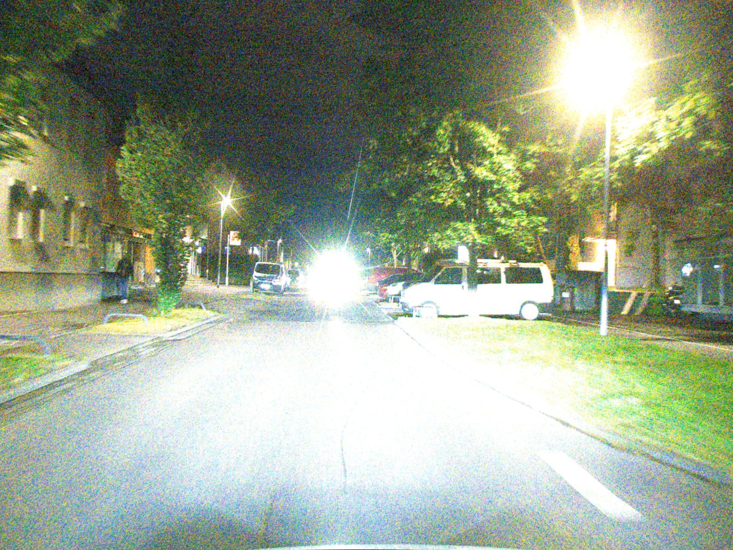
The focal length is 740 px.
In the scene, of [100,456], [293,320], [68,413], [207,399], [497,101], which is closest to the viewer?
[100,456]

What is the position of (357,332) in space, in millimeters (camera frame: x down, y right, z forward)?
(1424, -237, 19295)

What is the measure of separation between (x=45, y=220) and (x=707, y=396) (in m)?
19.0

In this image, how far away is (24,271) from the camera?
20341 mm

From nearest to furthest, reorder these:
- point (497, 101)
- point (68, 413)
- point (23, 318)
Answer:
point (68, 413) → point (23, 318) → point (497, 101)

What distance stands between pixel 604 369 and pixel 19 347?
9.91m

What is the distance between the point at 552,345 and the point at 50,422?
10.1 meters

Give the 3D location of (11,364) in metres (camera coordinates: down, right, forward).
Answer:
(1.19, -4.97, 10.32)

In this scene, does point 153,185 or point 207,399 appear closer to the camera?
point 207,399

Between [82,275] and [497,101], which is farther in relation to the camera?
[82,275]

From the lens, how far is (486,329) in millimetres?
19010

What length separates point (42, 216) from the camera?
2157 centimetres

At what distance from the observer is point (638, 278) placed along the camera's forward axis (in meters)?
39.5

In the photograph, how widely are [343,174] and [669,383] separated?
1519 centimetres

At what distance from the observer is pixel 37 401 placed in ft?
28.5

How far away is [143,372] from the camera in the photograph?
1112 centimetres

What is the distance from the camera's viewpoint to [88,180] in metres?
25.3

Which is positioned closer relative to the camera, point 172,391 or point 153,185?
point 172,391

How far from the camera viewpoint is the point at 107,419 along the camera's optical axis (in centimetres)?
752

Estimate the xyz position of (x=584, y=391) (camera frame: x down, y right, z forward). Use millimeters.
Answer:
(1381, 2717, 9257)

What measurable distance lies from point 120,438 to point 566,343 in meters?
10.5

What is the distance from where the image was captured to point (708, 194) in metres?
24.5

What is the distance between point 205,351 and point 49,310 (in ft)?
33.9
